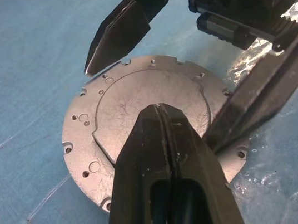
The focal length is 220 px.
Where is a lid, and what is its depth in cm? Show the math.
Pixel: (122, 107)
Endpoints: (69, 169), (199, 65)
Span in the image = √((199 − 69)² + (169 − 65)²) = 166 px
Real span ≈ 8.7 cm
Distance = focal length × real span / span in the image = 220 × 8.7 / 166 = 11.5 cm
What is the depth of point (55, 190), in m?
0.132
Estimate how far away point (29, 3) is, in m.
0.297
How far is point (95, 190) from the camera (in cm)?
9.4
